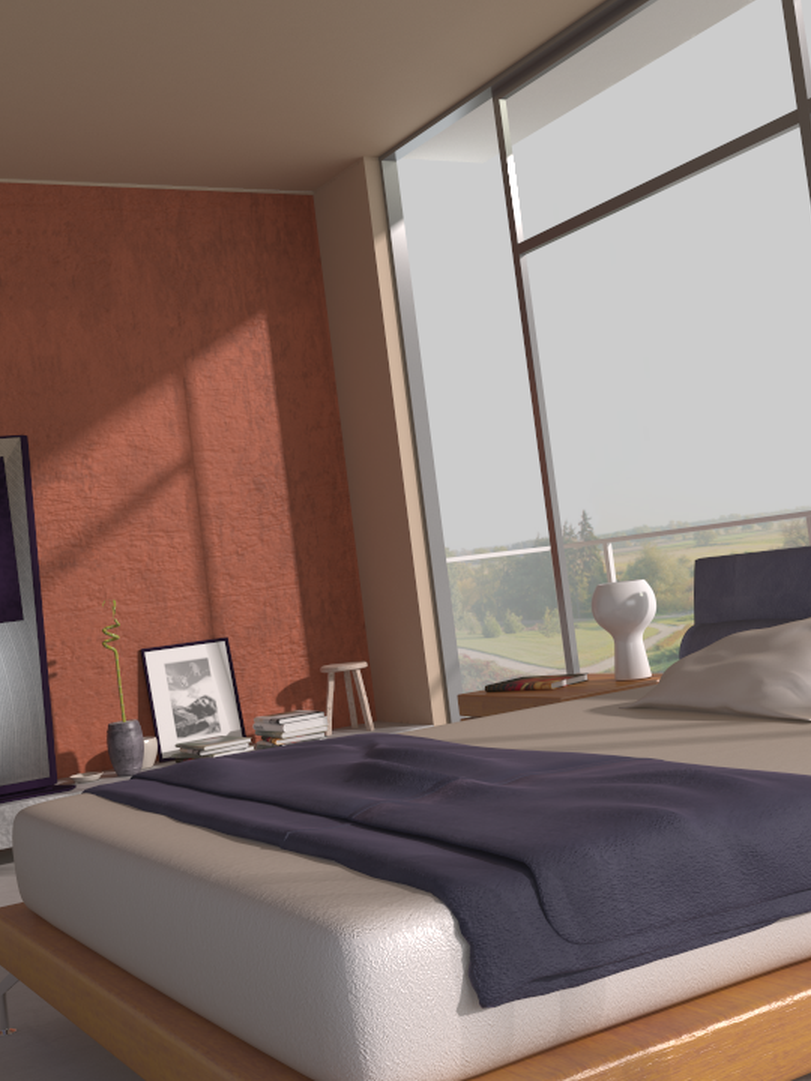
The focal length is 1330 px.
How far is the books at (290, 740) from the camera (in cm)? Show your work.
Endpoints: (257, 741), (325, 737)
True size ≈ 33.0 cm
Apparent size = sqrt((325 - 257)^2 + (741 - 737)^2) = 68 px
Depth = focal length * true size / apparent size = 1330 * 33.0 / 68 = 645.4 cm
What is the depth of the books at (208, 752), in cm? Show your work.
Endpoints: (176, 755), (253, 747)
True size ≈ 36.4 cm
Apparent size = sqrt((253 - 176)^2 + (755 - 747)^2) = 77 px
Depth = focal length * true size / apparent size = 1330 * 36.4 / 77 = 628.7 cm
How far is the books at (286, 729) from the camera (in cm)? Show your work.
Endpoints: (258, 735), (326, 724)
True size ≈ 33.1 cm
Apparent size = sqrt((326 - 258)^2 + (735 - 724)^2) = 69 px
Depth = focal length * true size / apparent size = 1330 * 33.1 / 69 = 638.0 cm
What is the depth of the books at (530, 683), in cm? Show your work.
Endpoints: (484, 687), (587, 679)
True size ≈ 37.0 cm
Apparent size = sqrt((587 - 484)^2 + (687 - 679)^2) = 103 px
Depth = focal length * true size / apparent size = 1330 * 37.0 / 103 = 477.8 cm
